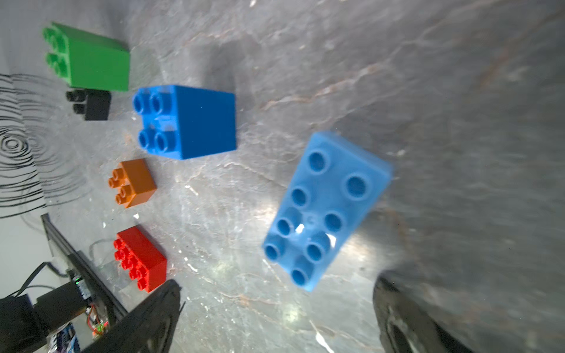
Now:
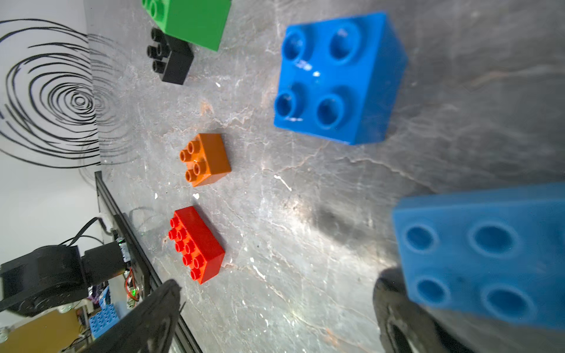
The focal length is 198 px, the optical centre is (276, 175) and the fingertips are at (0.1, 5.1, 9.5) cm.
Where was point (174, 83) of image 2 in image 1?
[99, 120]
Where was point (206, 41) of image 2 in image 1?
[114, 86]
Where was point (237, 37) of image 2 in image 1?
[139, 80]
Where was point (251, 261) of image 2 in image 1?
[186, 260]
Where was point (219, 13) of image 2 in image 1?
[119, 65]
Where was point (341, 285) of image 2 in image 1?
[240, 258]
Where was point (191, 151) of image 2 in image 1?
[115, 178]
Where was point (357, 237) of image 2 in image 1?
[240, 219]
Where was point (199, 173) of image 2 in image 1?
[125, 195]
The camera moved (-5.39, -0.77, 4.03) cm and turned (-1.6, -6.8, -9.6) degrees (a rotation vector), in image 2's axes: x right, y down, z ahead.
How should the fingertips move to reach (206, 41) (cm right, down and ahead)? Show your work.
Same point in image 1: (114, 86)
Lens distortion: small
With the camera's turn undone = (114, 86) rotated by (1.6, 6.8, 9.6) degrees = (164, 64)
Shift in x = 164 - 206 = -42 px
Pixels from centre = 164 - 276 = -112 px
Depth = (focal length * move right - pixels from centre * move ahead) / shift = (198 * (-5.39) - (-112) * 4.03) / (-42) = (-1067.22 - (-451.36)) / (-42) = -615.86 / (-42) = 14.7 cm
Right of the camera ≈ -5.2 cm
Down from the camera ≈ -9.3 cm
From the fingertips = (right, down, depth) - fingertips = (-5.2, -9.3, 14.7) - (0.1, 5.1, 9.5) = (-5.3, -14.4, 5.2) cm
If I closed now, would that point be between the fingertips? no
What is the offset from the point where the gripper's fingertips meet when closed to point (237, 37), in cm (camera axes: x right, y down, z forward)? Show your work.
Same point in image 1: (139, 80)
Lens distortion: small
With the camera's turn undone = (139, 80) rotated by (1.6, 6.8, 9.6) degrees = (186, 61)
Shift in x = 186 - 237 = -51 px
Pixels from centre = 186 - 276 = -90 px
Depth = (focal length * move right - pixels from centre * move ahead) / shift = (198 * (-5.39) - (-90) * 4.03) / (-51) = (-1067.22 - (-362.7)) / (-51) = -704.52 / (-51) = 13.8 cm
Right of the camera ≈ -2.7 cm
Down from the camera ≈ -9.0 cm
From the fingertips = (right, down, depth) - fingertips = (-2.7, -9.0, 13.8) - (0.1, 5.1, 9.5) = (-2.8, -14.1, 4.3) cm
If I closed now, would that point be between the fingertips? no
